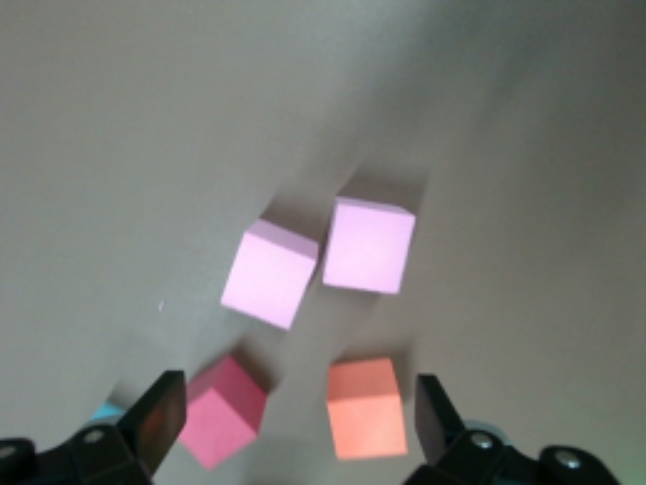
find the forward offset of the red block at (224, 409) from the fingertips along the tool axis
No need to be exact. Something like 16 centimeters.
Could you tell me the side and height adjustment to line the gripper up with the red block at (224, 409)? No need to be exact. You'd go 8 centimeters left and 9 centimeters down.
